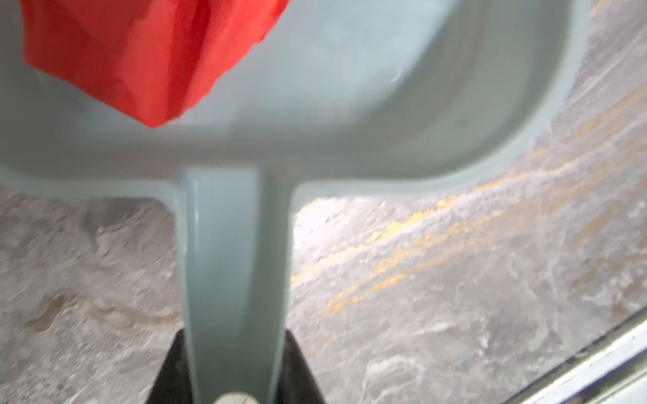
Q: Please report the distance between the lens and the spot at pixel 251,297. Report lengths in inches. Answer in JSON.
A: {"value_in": 3.0}
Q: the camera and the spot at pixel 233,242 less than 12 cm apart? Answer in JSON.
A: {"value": true}
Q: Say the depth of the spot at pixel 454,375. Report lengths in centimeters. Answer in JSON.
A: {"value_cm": 16.9}
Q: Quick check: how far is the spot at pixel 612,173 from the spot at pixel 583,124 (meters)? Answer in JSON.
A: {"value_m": 0.019}
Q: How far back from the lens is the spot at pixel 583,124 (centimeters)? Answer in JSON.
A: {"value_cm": 12.6}
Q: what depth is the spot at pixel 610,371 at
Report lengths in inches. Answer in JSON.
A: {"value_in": 6.8}
